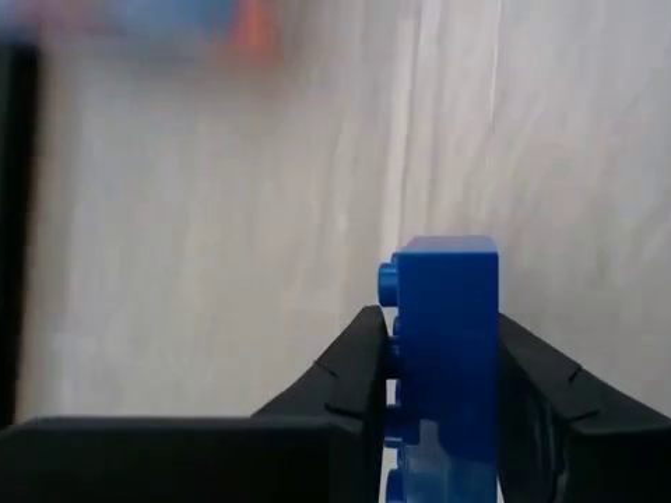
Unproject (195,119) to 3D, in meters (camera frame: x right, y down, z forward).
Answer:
(-0.063, -0.060, 0.212)

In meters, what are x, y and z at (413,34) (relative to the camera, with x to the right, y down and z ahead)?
(0.032, -0.089, 0.182)

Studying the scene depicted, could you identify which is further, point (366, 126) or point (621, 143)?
point (366, 126)

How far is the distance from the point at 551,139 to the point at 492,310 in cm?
11.4

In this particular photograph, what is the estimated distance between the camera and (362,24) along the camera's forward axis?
189 mm

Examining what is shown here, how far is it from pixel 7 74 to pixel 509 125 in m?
0.234

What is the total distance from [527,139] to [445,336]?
0.117 m

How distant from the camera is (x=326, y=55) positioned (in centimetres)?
19.3

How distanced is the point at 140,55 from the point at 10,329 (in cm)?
14.9

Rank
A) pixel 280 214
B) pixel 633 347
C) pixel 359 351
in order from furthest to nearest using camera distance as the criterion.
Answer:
pixel 280 214 > pixel 633 347 > pixel 359 351

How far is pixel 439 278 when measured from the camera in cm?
8.2

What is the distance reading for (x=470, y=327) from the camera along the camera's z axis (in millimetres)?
82

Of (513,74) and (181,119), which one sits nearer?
(513,74)

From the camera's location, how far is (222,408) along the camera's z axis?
0.684 ft

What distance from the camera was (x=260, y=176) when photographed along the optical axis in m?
0.202

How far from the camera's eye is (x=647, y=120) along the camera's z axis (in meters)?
0.156

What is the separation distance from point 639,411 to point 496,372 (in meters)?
0.027

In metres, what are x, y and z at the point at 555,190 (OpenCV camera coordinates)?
(0.084, -0.023, 0.165)

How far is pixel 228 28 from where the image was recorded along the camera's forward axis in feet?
0.563

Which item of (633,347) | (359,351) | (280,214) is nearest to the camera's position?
(359,351)

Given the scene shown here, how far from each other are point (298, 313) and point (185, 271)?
0.190ft

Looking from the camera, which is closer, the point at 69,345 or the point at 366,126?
the point at 366,126

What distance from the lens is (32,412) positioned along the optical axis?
239 mm
